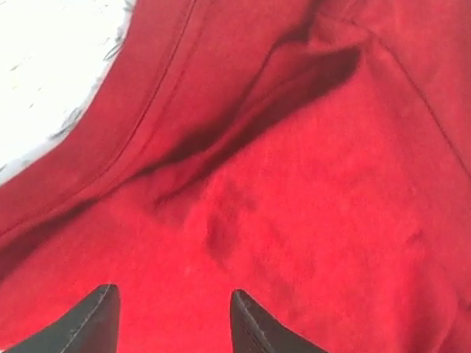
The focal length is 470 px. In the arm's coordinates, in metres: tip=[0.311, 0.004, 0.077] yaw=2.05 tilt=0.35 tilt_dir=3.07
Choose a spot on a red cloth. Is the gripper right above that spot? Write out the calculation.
Red cloth: pixel (324, 130)
Going straight down, the gripper lands at: (149, 222)
Gap right in the picture ≈ 0.067 m
Gap up in the picture ≈ 0.034 m
Picture right, in the arm's axes = (cos(yaw), sin(yaw)) = (cos(2.05), sin(2.05)) = (-0.461, 0.887)
Picture up, in the arm's axes = (-sin(yaw), cos(yaw)) = (-0.887, -0.461)
Move = gap right * picture right + gap up * picture up = 0.067 * (-0.461, 0.887) + 0.034 * (-0.887, -0.461) = (-0.061, 0.044) m
Target = tip + move = (0.311, 0.004) + (-0.061, 0.044) = (0.250, 0.048) m
Distance to move = sqrt((-0.061)^2 + 0.044^2) = 0.075 m
Lined up (within 0.02 m)? 0.075 >= 0.02, so no
